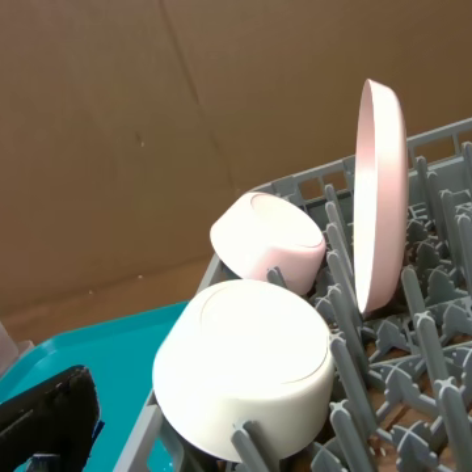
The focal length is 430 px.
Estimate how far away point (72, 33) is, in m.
0.540
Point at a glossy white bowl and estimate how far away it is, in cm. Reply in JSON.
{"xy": [244, 362], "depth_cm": 23.4}
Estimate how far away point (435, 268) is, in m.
0.414
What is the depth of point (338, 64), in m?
0.538
